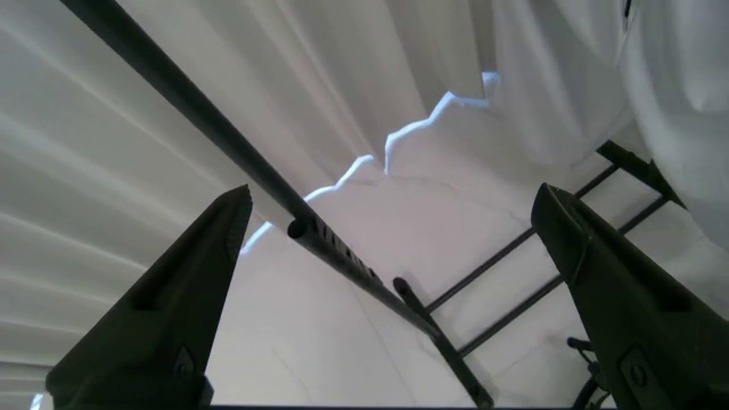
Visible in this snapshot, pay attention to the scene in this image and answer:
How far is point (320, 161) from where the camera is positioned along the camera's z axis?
128.4cm

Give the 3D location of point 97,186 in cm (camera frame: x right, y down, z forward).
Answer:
(-68.4, -5.5, 94.8)

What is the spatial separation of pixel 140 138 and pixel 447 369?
97.3 centimetres

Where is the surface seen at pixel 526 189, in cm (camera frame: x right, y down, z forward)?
(49.8, -5.4, 111.6)

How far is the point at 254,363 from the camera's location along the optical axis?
3.789 ft

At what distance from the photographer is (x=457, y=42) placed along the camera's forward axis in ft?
3.838

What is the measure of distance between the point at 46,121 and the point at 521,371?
1229mm

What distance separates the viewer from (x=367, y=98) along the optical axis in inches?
46.65

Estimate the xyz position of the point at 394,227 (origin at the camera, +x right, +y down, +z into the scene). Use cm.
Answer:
(10.7, 6.5, 121.6)

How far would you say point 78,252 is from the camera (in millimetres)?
1017

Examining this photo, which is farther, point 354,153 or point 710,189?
point 354,153

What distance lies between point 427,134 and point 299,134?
47.6 cm

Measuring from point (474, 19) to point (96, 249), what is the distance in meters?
1.309

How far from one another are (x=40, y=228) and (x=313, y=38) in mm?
833

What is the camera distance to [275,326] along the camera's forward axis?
46.97 inches

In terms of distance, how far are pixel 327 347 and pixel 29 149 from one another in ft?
2.909

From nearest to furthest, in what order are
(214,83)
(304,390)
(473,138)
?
(214,83)
(304,390)
(473,138)

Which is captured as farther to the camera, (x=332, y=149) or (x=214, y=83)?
(x=332, y=149)

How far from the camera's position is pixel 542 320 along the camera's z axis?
94.0cm

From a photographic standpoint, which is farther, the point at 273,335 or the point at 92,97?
the point at 273,335

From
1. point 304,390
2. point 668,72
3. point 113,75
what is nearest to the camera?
point 668,72

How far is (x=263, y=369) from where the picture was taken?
1.136 meters

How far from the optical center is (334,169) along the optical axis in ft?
4.411
